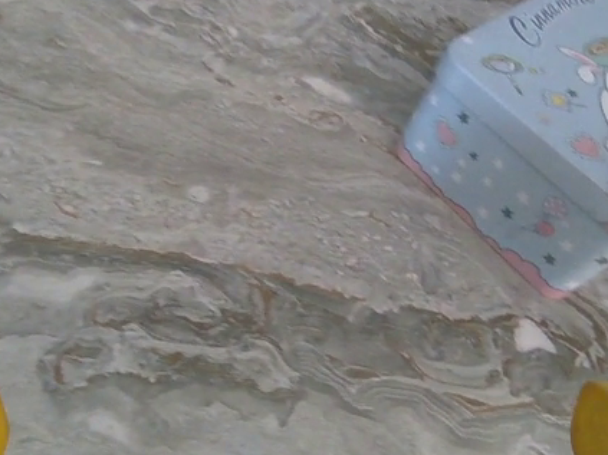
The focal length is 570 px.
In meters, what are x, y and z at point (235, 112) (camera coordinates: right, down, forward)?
(-0.039, -0.065, 0.315)

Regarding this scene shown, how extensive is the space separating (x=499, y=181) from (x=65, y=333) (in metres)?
0.21

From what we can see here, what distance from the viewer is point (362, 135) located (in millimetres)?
330

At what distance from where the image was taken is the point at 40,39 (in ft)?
1.01

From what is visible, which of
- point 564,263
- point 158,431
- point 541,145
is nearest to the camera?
point 158,431

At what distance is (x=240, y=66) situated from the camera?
33.5 centimetres

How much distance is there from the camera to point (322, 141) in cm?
32.0

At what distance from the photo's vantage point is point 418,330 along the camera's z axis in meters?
0.27

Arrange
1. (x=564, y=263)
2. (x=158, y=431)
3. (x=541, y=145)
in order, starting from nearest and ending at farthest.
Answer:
(x=158, y=431)
(x=541, y=145)
(x=564, y=263)

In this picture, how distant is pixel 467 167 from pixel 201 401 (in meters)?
0.17

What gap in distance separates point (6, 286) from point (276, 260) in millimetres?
119

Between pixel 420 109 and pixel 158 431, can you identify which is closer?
pixel 158 431

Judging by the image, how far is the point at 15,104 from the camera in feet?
0.92

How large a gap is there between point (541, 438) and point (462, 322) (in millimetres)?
60

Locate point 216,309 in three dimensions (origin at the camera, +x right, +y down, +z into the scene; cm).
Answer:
(-3.9, 3.6, 25.0)

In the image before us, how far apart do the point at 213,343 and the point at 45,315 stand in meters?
0.07

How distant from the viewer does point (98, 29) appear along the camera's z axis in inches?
12.68

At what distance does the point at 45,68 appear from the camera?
297 mm

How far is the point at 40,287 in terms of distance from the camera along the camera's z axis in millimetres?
235

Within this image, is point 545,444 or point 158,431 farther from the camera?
point 545,444

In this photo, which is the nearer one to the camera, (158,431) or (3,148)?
(158,431)

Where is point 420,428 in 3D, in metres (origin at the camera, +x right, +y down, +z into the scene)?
(0.050, 0.086, 0.246)

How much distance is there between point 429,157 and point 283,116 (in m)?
0.08
